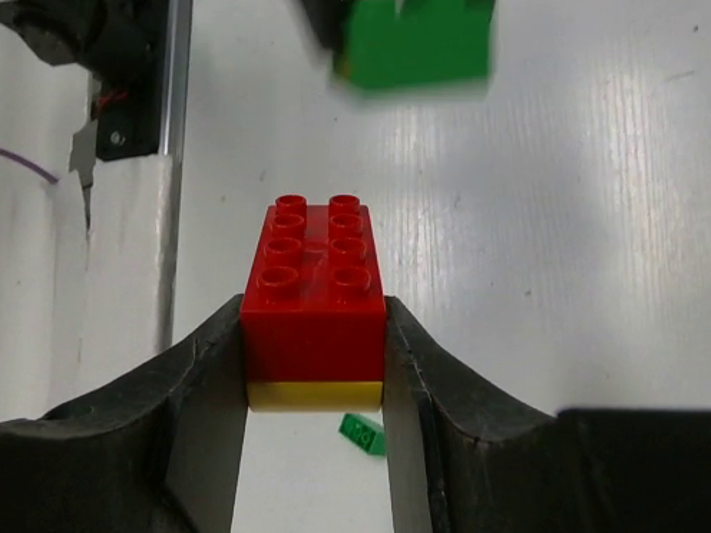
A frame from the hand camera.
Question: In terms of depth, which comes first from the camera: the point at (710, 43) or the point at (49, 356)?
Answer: the point at (710, 43)

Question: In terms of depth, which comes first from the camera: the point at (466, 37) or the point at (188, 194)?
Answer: the point at (466, 37)

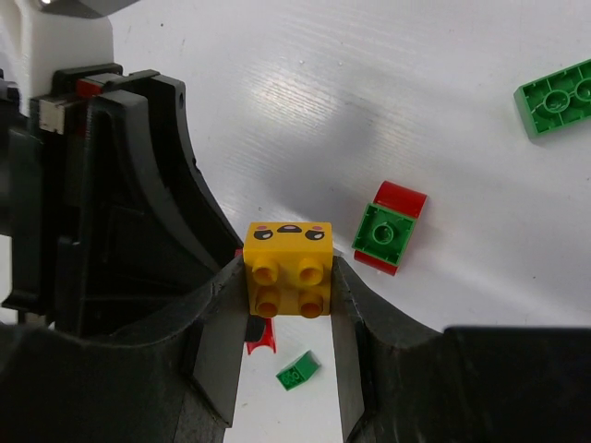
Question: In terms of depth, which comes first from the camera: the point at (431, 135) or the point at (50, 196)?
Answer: the point at (50, 196)

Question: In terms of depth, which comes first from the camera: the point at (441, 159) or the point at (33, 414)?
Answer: the point at (33, 414)

